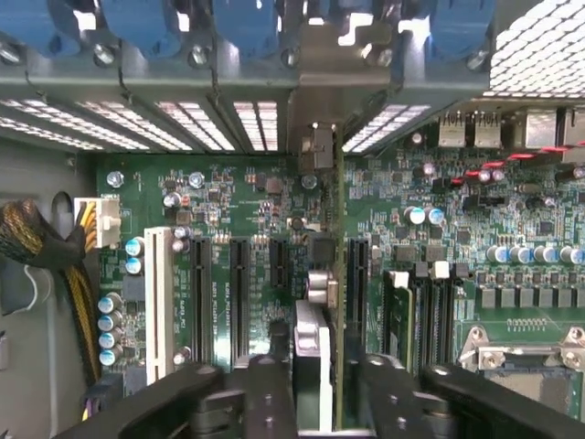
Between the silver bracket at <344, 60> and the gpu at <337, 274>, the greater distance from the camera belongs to the gpu.
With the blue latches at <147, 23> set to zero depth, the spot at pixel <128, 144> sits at 9.3 centimeters.
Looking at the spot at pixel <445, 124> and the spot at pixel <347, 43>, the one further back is the spot at pixel <445, 124>.
